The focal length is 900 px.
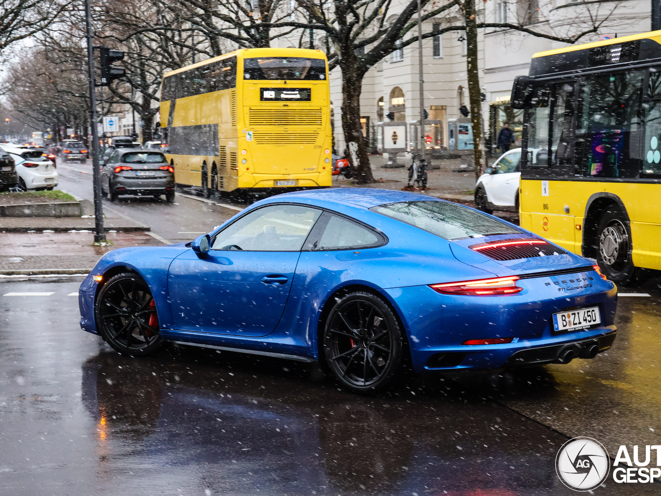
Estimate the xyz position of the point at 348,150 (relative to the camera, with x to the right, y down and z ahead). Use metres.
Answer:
(0.66, -3.59, 33.38)

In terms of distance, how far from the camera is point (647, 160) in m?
10.2

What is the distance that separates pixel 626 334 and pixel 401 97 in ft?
154

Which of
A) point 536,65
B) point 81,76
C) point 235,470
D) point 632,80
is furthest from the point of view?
point 81,76

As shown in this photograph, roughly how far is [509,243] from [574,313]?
24.5 inches

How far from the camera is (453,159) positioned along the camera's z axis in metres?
48.9

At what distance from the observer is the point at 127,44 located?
4835 centimetres

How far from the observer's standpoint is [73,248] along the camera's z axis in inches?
604

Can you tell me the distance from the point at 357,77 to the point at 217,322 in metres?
25.0

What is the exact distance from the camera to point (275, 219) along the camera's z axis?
662 centimetres

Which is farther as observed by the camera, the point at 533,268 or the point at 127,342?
the point at 127,342

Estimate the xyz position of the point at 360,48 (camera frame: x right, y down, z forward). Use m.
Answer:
(1.03, -6.93, 31.45)

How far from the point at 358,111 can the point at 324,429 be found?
26.9 m

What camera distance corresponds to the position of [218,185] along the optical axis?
27.7m

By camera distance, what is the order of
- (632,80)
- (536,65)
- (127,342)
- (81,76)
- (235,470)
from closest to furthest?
(235,470) → (127,342) → (632,80) → (536,65) → (81,76)

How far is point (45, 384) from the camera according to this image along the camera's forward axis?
640 centimetres

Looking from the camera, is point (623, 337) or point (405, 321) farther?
point (623, 337)

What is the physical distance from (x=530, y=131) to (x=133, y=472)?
364 inches

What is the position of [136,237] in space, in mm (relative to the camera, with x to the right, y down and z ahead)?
(-3723, -208, 17286)

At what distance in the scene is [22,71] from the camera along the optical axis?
76.4 metres

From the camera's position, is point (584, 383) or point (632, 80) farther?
point (632, 80)

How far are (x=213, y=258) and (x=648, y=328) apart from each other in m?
4.05

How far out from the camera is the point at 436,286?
5492 millimetres
